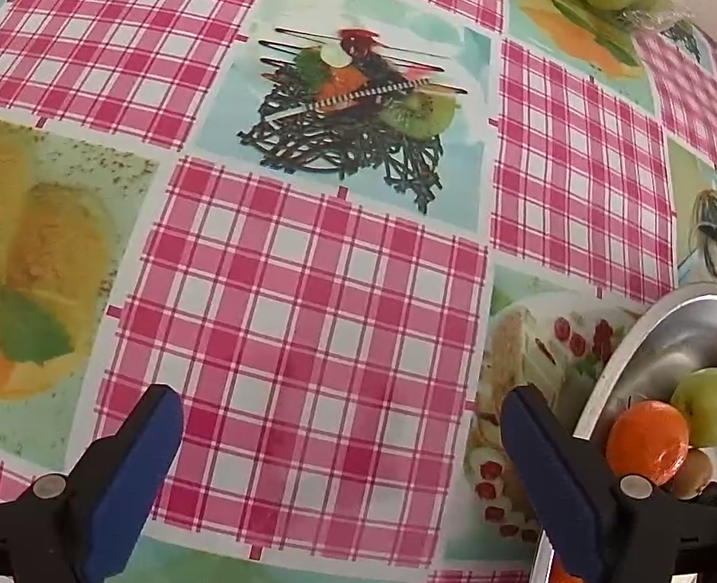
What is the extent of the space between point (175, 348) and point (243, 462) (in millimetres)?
43

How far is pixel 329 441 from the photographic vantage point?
0.492 ft

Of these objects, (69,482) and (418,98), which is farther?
(418,98)

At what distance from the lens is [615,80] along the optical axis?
0.782ft

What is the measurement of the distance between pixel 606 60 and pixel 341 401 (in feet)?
0.851

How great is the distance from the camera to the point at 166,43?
0.166 metres

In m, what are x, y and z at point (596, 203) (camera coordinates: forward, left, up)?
(0.208, -0.118, 0.042)

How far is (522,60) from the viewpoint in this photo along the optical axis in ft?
0.714

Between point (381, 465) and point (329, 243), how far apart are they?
0.261 ft

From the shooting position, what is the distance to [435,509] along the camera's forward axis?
15.3 centimetres

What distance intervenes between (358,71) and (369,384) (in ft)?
0.429

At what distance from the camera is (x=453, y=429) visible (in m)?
0.163

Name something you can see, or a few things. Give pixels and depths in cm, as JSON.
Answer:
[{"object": "bowl", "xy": [700, 294], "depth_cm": 17.1}]

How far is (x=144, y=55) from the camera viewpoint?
163 millimetres

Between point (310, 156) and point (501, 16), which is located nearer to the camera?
point (310, 156)

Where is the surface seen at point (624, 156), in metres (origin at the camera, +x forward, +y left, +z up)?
(0.223, -0.149, 0.073)

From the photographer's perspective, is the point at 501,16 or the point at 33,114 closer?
the point at 33,114

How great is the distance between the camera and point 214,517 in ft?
0.436
